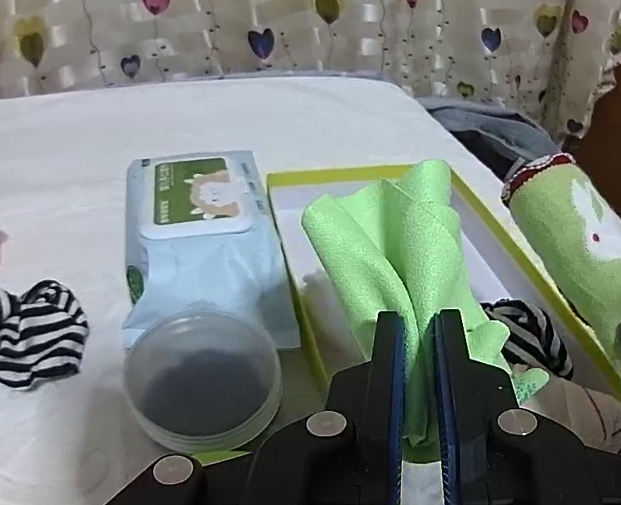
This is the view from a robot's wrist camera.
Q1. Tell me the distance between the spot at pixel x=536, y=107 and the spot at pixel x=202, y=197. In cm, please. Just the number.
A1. 96.0

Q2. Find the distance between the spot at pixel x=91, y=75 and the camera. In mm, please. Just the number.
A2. 660

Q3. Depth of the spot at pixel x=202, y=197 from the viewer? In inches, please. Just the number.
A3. 11.0

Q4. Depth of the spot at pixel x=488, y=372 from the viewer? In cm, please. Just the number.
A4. 9.4

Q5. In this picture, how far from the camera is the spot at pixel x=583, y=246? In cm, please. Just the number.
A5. 15.7

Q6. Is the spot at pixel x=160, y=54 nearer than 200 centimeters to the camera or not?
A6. Yes.

